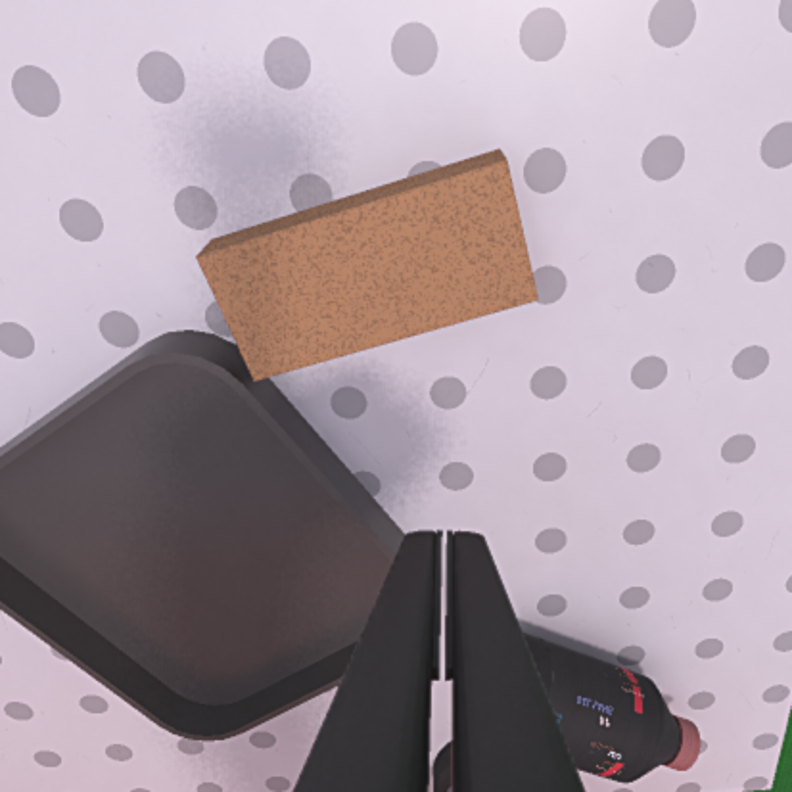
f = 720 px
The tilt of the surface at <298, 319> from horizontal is 0°.
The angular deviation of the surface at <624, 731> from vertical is 52°.
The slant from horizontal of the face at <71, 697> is 0°.
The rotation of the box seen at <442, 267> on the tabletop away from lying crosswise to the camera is 18°.
